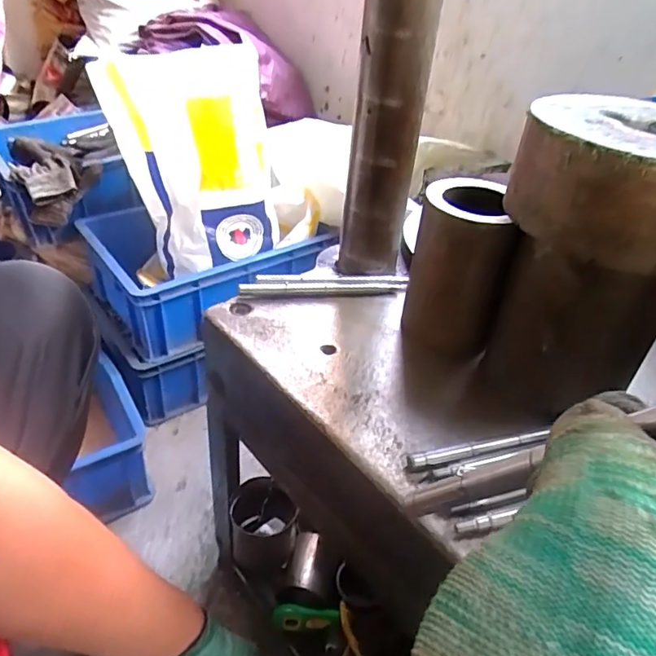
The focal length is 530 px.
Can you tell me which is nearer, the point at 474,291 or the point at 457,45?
the point at 474,291

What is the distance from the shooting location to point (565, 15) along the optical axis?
0.99m

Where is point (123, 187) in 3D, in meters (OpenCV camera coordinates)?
(-0.369, -0.253, 0.958)

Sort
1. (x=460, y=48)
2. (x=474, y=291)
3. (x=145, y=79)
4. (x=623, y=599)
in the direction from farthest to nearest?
(x=460, y=48) > (x=145, y=79) > (x=474, y=291) > (x=623, y=599)

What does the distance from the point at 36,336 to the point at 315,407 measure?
0.792 feet

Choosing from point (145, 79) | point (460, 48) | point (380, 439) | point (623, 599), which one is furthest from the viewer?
point (460, 48)

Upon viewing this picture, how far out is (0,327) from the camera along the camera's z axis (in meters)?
0.43

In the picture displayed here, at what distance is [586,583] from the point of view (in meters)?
0.09

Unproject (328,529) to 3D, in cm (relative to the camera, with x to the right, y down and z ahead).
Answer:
(0.0, 16.6, 44.3)

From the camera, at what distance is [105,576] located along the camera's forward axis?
39.1cm

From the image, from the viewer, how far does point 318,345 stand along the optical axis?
0.48 m

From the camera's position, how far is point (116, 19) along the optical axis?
4.349 feet

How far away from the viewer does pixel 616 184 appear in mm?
304

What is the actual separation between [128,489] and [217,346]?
41.1 centimetres

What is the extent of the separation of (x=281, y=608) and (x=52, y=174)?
73.8cm

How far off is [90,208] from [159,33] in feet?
1.72

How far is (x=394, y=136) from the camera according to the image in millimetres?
467

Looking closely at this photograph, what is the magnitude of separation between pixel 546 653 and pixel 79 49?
5.299ft

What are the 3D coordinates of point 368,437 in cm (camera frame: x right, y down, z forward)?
(3.1, 8.2, 40.5)

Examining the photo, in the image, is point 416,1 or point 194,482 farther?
point 194,482

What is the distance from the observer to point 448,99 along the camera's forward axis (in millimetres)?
1075

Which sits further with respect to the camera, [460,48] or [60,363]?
[460,48]

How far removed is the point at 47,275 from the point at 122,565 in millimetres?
256
